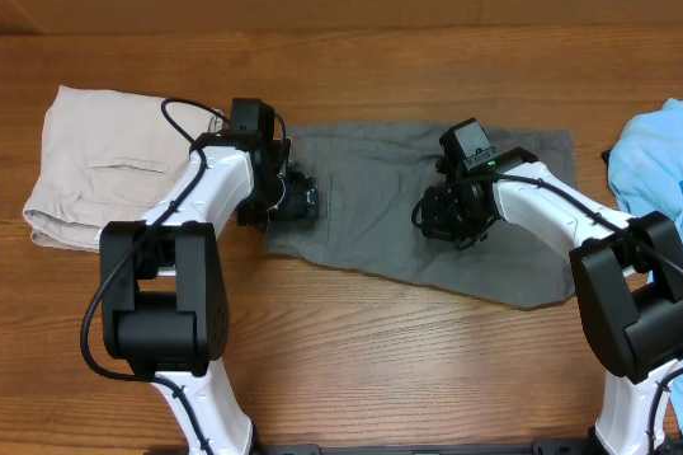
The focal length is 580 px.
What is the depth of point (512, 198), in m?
0.644
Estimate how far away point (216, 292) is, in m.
0.511
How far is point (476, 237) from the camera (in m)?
0.854
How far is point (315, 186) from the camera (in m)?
0.877
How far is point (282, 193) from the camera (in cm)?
82.7
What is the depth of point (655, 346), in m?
0.500
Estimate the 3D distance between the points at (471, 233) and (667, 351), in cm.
38.1
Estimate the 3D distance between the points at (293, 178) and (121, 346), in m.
0.408
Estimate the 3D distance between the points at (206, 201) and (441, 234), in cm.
38.0
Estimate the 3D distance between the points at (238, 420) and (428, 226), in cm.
35.4
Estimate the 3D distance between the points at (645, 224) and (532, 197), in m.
0.130
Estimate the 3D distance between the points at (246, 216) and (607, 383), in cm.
53.5
